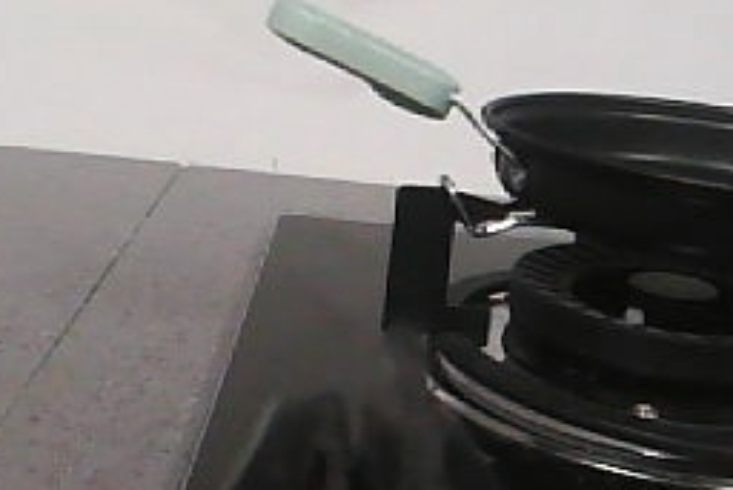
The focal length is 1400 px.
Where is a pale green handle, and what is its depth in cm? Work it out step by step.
Position in the image: (413, 84)
Endpoints: (272, 5), (452, 105)
Size in the image = sqrt((452 - 272)^2 + (105 - 5)^2) = 206 px
Physical size ≈ 6.1 cm
Distance from the camera = focal length * physical size / size in the image = 1400 * 6.1 / 206 = 41.5 cm
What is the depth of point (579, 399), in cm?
42.8
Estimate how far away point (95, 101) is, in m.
0.75
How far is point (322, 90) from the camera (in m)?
0.75
